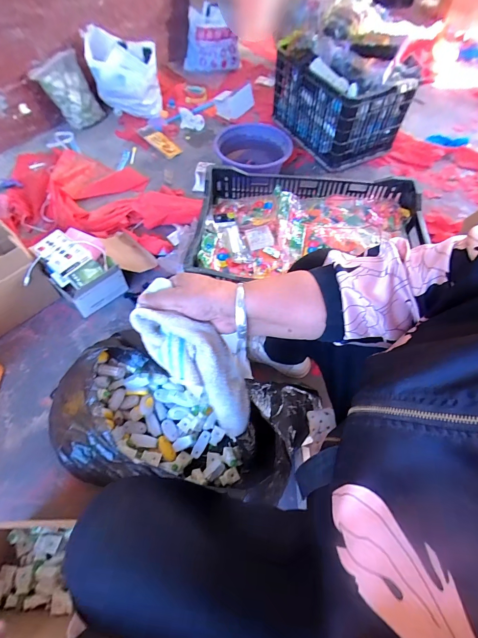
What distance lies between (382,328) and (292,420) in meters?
0.410

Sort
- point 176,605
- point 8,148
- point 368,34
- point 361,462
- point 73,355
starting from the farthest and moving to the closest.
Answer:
point 8,148, point 368,34, point 73,355, point 176,605, point 361,462

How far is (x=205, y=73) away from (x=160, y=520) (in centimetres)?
233.0

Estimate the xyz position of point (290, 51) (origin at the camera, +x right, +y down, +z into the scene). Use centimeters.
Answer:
(20.2, -105.5, 125.9)

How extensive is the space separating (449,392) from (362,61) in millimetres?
1270

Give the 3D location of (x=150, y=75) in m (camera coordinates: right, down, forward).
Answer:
(-0.427, -1.175, 1.542)

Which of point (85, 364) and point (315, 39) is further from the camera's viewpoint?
point (315, 39)

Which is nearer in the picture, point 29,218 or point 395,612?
point 395,612

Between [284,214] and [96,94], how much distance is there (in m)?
1.290

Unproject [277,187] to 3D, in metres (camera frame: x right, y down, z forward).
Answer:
(0.115, -0.394, 0.956)

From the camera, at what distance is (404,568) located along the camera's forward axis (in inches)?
7.09

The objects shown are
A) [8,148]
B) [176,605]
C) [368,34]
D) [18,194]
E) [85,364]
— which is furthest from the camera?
[8,148]

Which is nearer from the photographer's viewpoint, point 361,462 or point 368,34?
point 361,462

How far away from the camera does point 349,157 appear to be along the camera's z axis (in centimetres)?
127.9

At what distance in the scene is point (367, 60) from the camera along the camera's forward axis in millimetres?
1053

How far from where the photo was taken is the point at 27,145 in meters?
1.450

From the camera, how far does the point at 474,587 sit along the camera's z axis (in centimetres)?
15.0

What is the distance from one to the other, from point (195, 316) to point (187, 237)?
774mm

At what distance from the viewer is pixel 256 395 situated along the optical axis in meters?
0.649

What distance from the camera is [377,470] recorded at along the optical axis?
0.220 meters

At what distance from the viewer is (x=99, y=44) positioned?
1.464m

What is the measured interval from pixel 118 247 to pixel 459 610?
1060mm

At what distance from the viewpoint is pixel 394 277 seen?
0.335 metres
